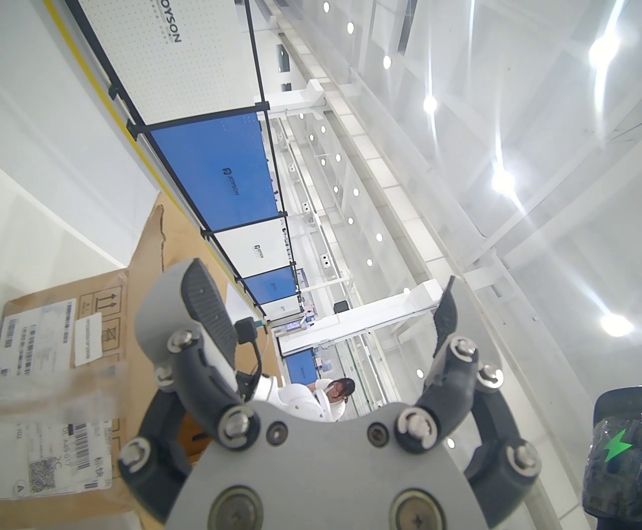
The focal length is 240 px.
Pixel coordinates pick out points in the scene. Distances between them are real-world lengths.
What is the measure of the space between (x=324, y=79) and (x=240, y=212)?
7.23 meters

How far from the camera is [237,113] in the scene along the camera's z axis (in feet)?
6.69

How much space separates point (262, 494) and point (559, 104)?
16.461 ft

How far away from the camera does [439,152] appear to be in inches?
200.94

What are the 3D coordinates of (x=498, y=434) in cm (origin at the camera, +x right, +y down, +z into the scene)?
(5.1, 5.1, 6.7)

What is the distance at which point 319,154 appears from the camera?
861.7 cm

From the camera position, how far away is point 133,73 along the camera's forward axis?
1603 mm

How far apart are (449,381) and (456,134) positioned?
5.81m

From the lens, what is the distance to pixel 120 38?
141.9cm

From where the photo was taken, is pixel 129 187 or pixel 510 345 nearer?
pixel 129 187

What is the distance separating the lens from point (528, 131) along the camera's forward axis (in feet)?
11.58

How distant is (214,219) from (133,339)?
3009mm

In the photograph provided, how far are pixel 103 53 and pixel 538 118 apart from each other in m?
5.14

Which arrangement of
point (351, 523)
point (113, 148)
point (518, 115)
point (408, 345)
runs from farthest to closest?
point (408, 345) → point (518, 115) → point (113, 148) → point (351, 523)

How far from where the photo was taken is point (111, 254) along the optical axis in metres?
1.33

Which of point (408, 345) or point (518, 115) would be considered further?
point (408, 345)

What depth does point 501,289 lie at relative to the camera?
452.6 cm

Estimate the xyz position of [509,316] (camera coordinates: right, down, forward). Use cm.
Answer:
(350.0, 100.7, 447.5)

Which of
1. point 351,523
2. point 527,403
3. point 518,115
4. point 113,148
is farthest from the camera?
point 527,403

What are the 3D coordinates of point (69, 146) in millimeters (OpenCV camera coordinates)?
(-1379, -632, 1173)

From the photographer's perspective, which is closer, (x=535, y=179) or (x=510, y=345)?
(x=535, y=179)

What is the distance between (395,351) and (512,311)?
348.3 centimetres

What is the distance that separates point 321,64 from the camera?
309.46 inches
